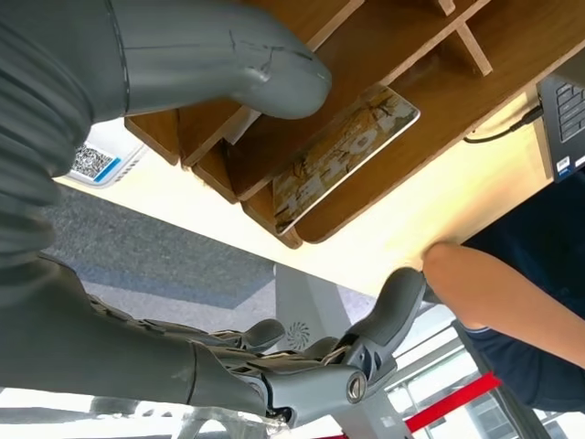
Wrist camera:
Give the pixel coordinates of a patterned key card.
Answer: x=344, y=155
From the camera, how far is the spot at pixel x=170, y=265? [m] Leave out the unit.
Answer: 1.641
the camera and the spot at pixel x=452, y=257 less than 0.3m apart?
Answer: no
